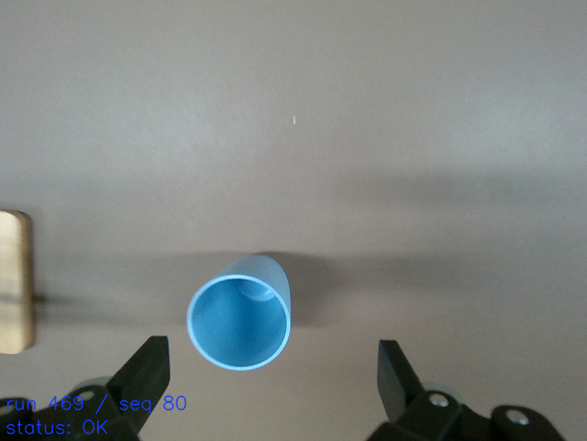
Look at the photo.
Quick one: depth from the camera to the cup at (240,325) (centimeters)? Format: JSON {"result_cm": 34}
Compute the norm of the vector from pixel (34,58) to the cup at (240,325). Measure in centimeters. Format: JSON {"result_cm": 33}
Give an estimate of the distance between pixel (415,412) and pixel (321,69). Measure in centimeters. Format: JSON {"result_cm": 31}
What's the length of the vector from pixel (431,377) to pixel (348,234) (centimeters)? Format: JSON {"result_cm": 18}
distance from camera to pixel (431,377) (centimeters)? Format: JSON {"result_cm": 38}
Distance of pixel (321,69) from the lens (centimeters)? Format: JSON {"result_cm": 33}
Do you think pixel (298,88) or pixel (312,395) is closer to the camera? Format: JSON {"result": "pixel (298,88)"}
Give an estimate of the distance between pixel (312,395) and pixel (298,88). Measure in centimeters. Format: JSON {"result_cm": 33}
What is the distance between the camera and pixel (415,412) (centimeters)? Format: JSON {"result_cm": 10}
